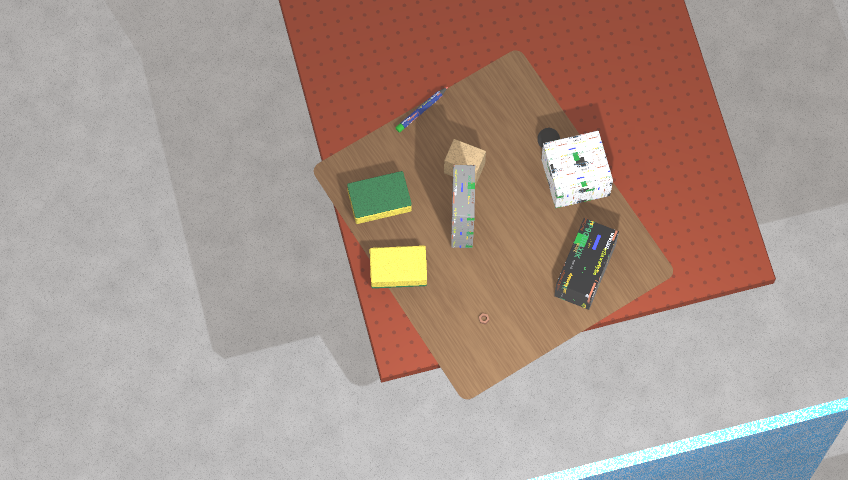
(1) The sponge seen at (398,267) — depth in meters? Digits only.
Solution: 4.17
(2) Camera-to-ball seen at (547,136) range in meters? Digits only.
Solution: 4.25
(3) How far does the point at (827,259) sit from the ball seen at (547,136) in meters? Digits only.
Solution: 0.99
